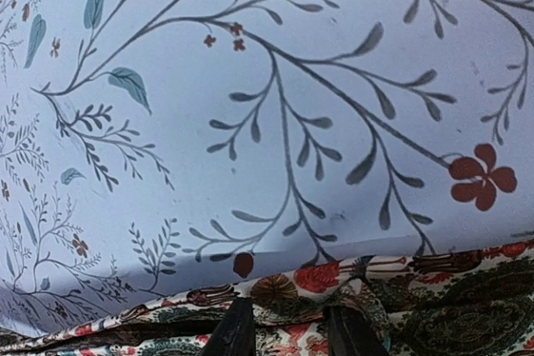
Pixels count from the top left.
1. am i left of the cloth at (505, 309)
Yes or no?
Yes.
